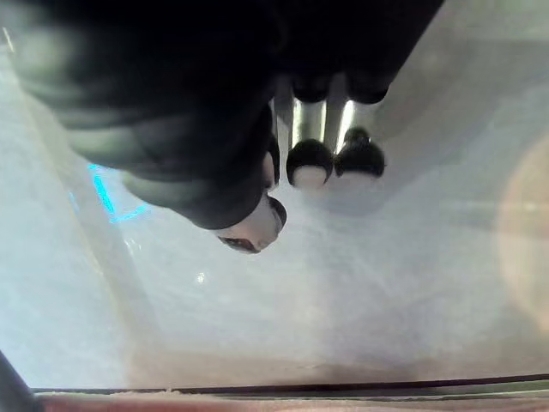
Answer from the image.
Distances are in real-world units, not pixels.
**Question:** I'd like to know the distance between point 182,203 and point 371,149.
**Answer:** 76 millimeters.

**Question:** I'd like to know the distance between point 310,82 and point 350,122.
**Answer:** 27 millimeters.

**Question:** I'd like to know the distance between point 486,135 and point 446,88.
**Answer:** 33 millimeters.

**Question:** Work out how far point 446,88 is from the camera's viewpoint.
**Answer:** 129 millimeters.

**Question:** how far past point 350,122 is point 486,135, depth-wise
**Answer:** 27 millimeters.

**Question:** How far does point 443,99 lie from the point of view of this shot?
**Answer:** 131 millimeters.

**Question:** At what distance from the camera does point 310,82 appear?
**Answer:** 90 millimeters.

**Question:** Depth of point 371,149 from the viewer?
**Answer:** 103 millimeters.

